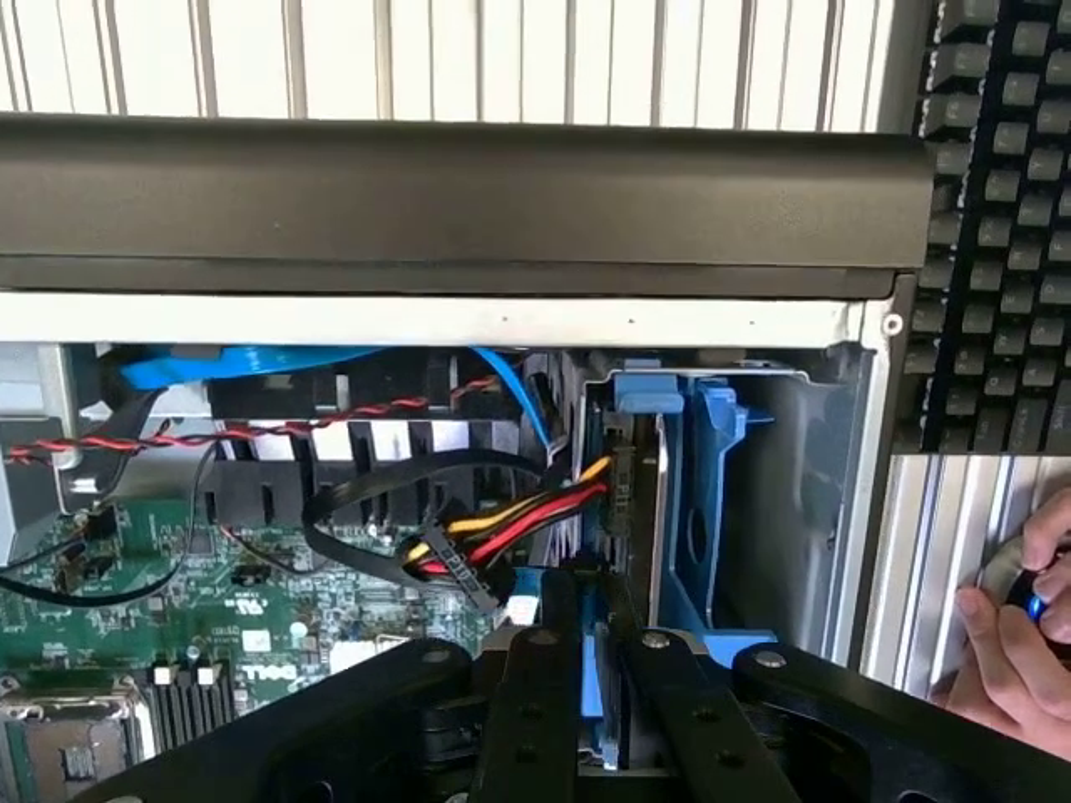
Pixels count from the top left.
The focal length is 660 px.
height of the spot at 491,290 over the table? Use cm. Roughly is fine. 18 centimetres
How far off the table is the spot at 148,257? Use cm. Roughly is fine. 18 centimetres
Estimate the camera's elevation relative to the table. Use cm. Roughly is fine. 32 centimetres
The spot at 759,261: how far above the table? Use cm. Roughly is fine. 18 centimetres
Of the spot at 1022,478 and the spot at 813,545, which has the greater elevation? The spot at 813,545
